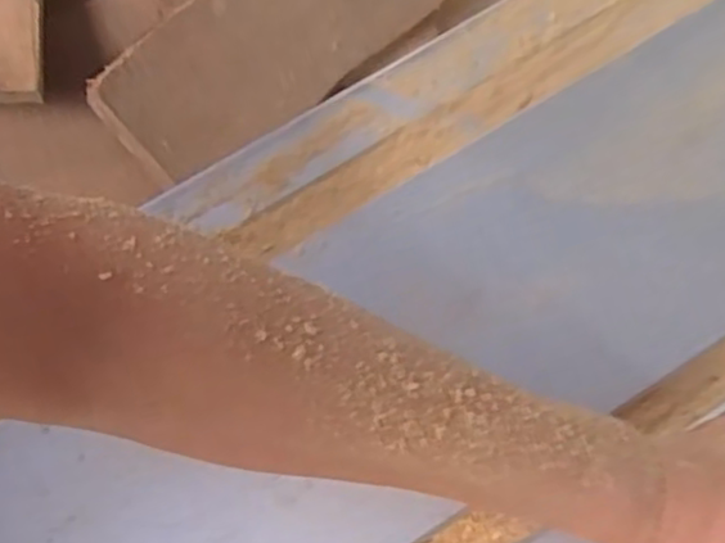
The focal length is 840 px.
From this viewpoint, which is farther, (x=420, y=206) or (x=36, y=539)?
(x=420, y=206)

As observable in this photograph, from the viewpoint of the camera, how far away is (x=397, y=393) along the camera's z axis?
0.984ft

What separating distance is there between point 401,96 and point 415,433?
0.212m

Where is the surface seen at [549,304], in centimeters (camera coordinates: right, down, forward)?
(8.9, 1.7, 43.4)

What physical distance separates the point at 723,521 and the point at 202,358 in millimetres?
211

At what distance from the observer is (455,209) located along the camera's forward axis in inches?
17.37

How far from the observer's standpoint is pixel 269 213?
422 mm

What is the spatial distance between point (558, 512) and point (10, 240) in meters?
0.234

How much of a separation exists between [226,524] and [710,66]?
0.342 m

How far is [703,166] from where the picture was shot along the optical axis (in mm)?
460

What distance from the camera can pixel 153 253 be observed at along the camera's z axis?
0.261m

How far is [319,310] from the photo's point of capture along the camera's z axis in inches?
11.43

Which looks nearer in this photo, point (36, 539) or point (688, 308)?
point (36, 539)

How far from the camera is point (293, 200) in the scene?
0.427 metres

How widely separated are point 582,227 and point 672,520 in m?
0.156

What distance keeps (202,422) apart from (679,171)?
0.293 metres

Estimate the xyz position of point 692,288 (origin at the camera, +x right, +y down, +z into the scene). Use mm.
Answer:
(158, 9, 443)

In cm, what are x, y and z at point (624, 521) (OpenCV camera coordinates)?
(10.0, 9.9, 34.5)

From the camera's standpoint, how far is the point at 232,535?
1.234ft

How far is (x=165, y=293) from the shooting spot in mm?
260
